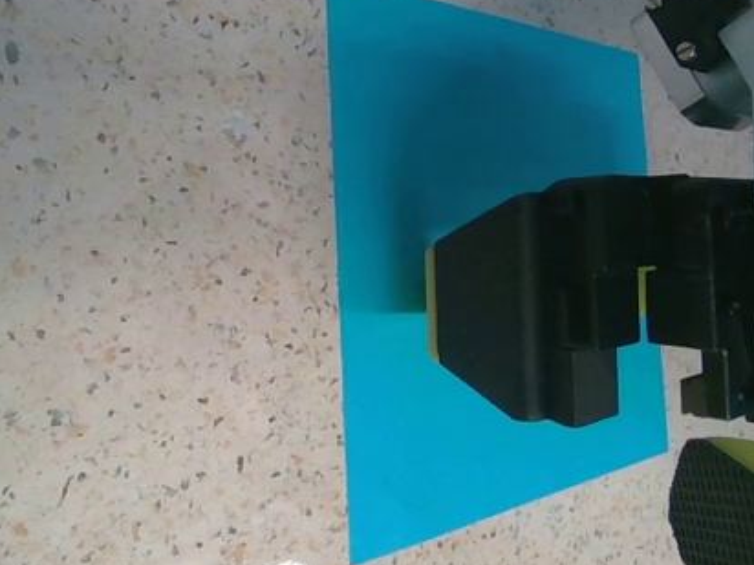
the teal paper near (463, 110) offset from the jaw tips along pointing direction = 18.9 centimeters
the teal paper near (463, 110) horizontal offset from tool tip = right: 4.9 centimeters
